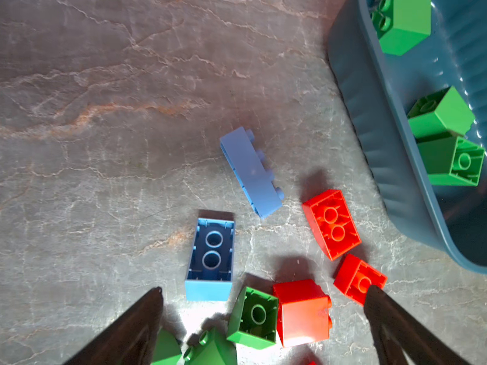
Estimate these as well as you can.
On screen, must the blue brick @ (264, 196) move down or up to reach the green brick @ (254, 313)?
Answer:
down
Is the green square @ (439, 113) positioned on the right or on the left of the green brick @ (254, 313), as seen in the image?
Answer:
right
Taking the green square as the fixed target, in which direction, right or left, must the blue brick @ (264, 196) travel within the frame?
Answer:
right
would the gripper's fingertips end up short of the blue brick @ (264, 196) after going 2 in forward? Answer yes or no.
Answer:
Yes.
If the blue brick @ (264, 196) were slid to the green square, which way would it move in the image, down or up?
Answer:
up
